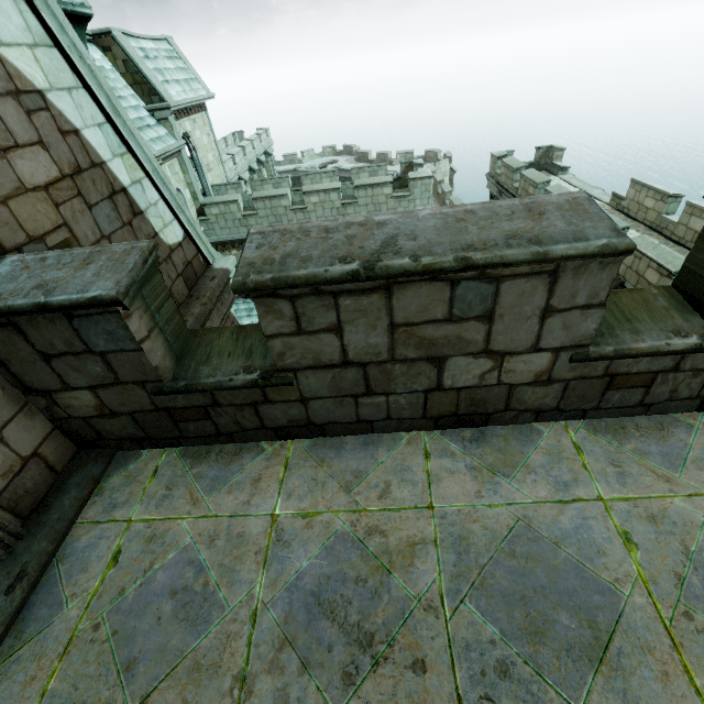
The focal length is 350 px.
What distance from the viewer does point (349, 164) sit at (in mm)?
50312

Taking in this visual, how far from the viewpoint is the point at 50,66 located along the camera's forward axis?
3396 mm

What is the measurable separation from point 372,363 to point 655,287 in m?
2.43

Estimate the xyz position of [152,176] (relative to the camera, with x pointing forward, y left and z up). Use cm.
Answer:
(476, 270, 237)

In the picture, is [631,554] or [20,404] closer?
[631,554]

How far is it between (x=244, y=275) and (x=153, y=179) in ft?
12.4

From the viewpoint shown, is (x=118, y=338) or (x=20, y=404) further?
(x=20, y=404)

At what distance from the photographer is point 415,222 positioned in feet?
7.88

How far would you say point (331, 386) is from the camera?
280 centimetres

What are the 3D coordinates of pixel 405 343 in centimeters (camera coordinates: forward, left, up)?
(253, -38, 6)

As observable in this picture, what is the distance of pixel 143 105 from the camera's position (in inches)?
661

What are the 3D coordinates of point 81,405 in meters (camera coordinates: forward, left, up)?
(2.95, 2.26, -0.45)

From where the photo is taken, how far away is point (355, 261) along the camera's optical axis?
7.20 ft

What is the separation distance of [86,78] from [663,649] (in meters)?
6.61

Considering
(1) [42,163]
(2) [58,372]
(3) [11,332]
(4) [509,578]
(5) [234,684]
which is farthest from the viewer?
(1) [42,163]

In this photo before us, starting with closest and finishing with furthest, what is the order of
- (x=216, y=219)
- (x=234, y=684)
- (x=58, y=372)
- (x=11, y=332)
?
(x=234, y=684)
(x=11, y=332)
(x=58, y=372)
(x=216, y=219)

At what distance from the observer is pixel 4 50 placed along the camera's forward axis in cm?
297

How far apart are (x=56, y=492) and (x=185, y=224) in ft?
13.3

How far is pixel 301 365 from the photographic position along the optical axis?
8.72 ft

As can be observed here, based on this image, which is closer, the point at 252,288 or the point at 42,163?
the point at 252,288

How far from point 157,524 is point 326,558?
4.53ft

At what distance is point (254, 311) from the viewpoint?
23.2m

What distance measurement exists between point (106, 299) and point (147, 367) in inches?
24.5
